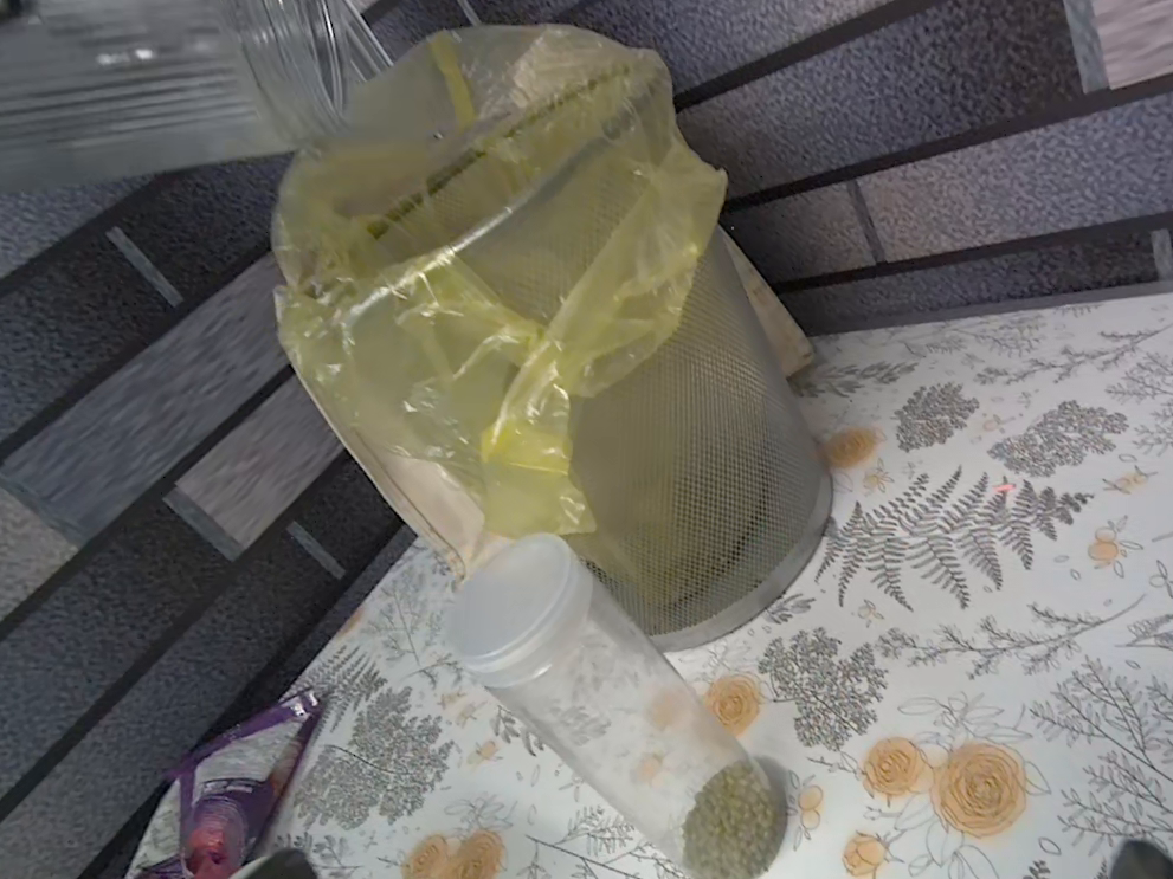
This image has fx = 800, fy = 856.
[request] Would you say the jar at (568, 664) is wider than 2 centimeters? Reply YES or NO.
[reply] YES
